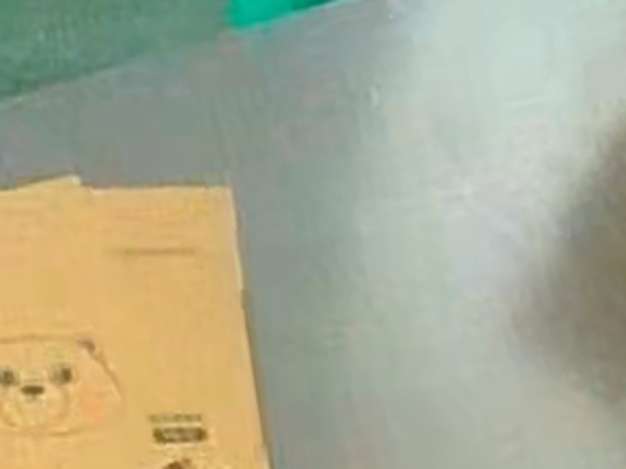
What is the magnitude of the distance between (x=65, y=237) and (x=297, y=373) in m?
0.66

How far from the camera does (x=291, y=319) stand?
59.21 inches

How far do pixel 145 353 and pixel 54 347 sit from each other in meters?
0.05

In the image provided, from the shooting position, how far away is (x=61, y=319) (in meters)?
0.85

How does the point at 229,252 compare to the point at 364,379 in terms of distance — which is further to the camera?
the point at 364,379

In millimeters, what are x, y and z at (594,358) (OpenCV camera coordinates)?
(261, 117, 1475)

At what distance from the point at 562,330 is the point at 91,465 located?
0.78m

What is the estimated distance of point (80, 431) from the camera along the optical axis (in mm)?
803

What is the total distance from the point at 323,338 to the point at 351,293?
5.3 centimetres

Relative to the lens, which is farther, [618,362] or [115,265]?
[618,362]

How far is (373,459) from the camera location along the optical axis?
59.80 inches

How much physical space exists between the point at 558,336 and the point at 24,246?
2.384 ft

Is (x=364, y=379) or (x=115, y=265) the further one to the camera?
(x=364, y=379)

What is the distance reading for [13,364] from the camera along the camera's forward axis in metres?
0.82

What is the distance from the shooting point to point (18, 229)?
88.9cm

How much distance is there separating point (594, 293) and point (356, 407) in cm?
25.2

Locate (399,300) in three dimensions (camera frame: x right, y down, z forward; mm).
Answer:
(81, 64, 1498)

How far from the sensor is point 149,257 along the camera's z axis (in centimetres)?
89.2

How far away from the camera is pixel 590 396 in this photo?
1.49 m

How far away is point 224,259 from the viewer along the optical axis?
2.928 ft

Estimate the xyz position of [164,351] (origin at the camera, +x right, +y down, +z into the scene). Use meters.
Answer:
(-0.083, 0.066, 0.840)
